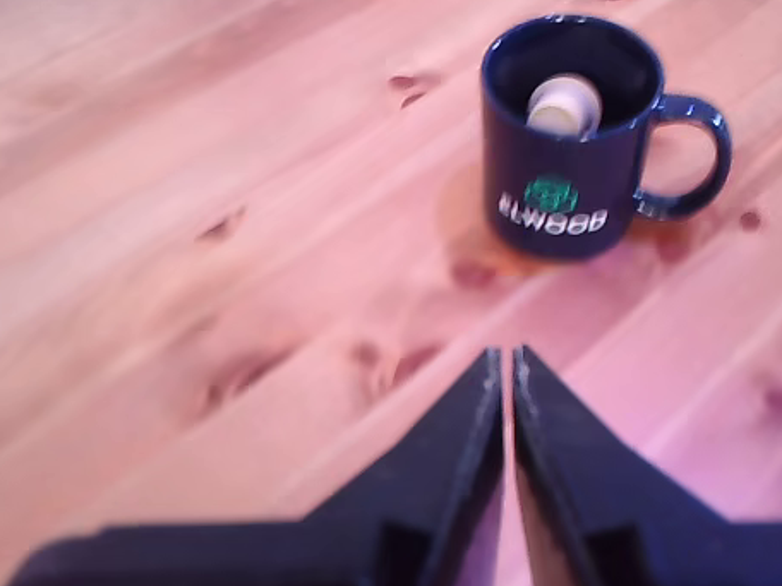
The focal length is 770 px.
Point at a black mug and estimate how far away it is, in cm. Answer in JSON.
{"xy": [565, 197], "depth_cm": 35.4}
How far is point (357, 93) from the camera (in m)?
0.475
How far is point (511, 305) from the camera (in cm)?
38.0
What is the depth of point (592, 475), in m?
0.085
